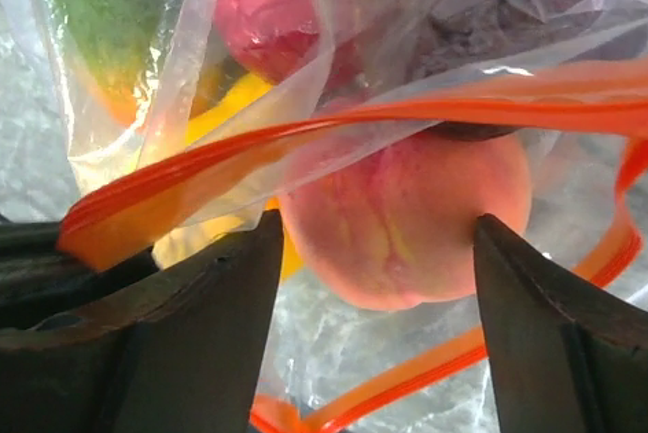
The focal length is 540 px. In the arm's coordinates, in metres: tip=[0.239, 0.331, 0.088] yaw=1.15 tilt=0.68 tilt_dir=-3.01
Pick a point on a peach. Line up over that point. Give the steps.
Peach: at (380, 227)
Where the gripper would land: (374, 226)
Offset right in the picture: about 0.003 m
Offset up in the picture: about 0.000 m
Picture right, in the arm's axes = (cos(yaw), sin(yaw)) = (cos(1.15), sin(1.15)) = (0.408, 0.913)
Picture up, in the arm's axes = (-sin(yaw), cos(yaw)) = (-0.913, 0.408)
Move = offset right * picture right + offset up * picture up = 0.003 * (0.408, 0.913) + 0.000 * (-0.913, 0.408) = (0.001, 0.003) m
Goal = tip + move = (0.239, 0.331) + (0.001, 0.003) = (0.240, 0.334) m
Length of the move = sqrt(0.001^2 + 0.003^2) = 0.003 m
Already lined up (within 0.02 m)? 0.003 < 0.02, so yes
